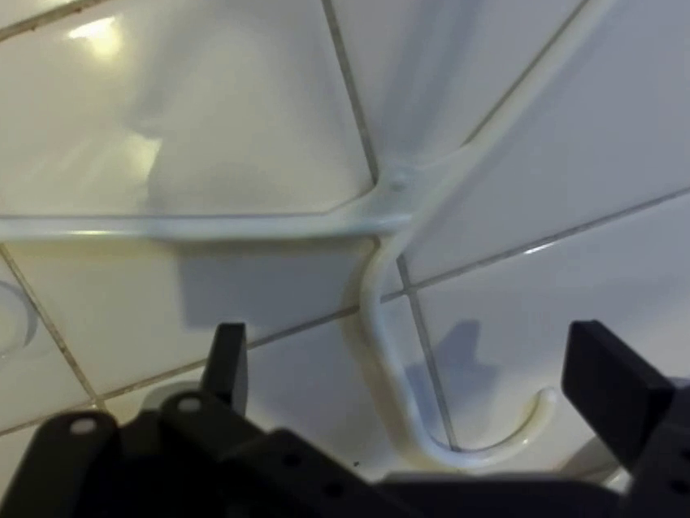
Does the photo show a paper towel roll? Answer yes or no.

No

Is pixel (409, 167) or is pixel (42, 499) the farther one from the camera?

Pixel (409, 167)

Point to the hook, then give the depth in centimetres.

(403, 401), 21.0 cm

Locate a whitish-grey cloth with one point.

I can't answer that: there isn't a whitish-grey cloth in the photo.

Could you tell me how far apart pixel (175, 346) and pixel (492, 247) really are?

10.7 cm

